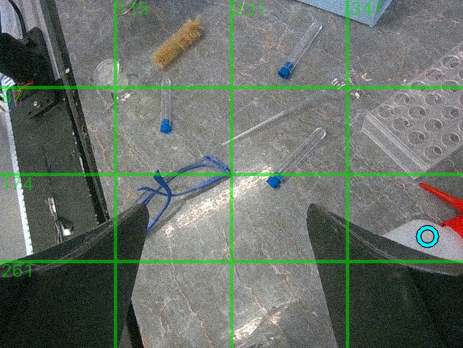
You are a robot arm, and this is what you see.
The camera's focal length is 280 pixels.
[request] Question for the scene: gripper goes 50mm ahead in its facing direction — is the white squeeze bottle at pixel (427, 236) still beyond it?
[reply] no
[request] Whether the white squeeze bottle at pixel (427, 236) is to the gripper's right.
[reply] yes
